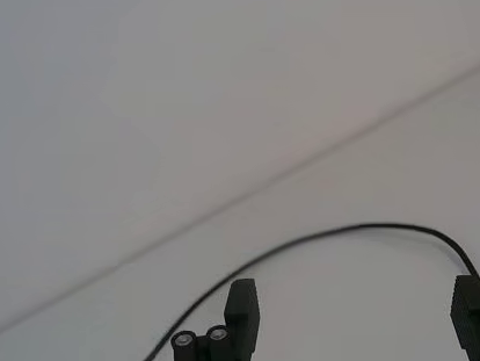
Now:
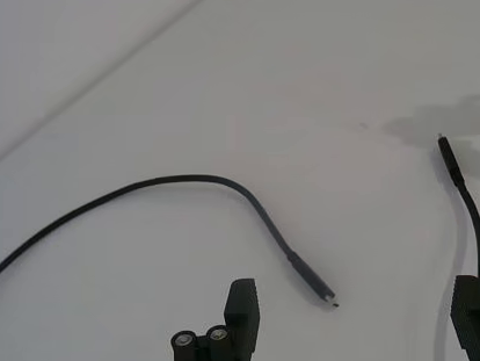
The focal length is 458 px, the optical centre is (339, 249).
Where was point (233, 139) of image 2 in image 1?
[450, 206]
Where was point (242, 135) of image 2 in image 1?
[459, 203]
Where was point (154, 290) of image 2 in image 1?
[368, 311]
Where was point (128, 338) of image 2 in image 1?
[341, 343]
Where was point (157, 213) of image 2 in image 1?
[377, 252]
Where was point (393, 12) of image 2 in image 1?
out of view
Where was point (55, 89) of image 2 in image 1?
[309, 150]
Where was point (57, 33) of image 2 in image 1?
[324, 109]
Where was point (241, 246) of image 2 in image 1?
[448, 292]
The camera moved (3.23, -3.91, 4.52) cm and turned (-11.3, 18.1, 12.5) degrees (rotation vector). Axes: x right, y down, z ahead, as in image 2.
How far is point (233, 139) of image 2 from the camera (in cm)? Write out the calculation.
Match in image 1: (450, 206)
Lens distortion: small
Corrected for the turn = (450, 206) rotated by (11.3, -18.1, -12.5) degrees = (283, 106)
Parallax in x = 283 - 233 = 50 px
Pixels from centre = 283 - 339 = -56 px
Depth = (focal length * move right - pixels from centre * move ahead) / parallax = (458 * 3.23 - (-56) * 4.52) / 50 = (1479.34 - (-253.12)) / 50 = 1732.46 / 50 = 34.6 cm
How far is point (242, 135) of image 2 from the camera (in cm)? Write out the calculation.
Match in image 1: (459, 203)
Lens distortion: small
Corrected for the turn = (459, 203) rotated by (11.3, -18.1, -12.5) degrees = (291, 102)
Parallax in x = 291 - 242 = 49 px
Pixels from centre = 291 - 339 = -48 px
Depth = (focal length * move right - pixels from centre * move ahead) / parallax = (458 * 3.23 - (-48) * 4.52) / 49 = (1479.34 - (-216.96)) / 49 = 1696.3 / 49 = 34.6 cm
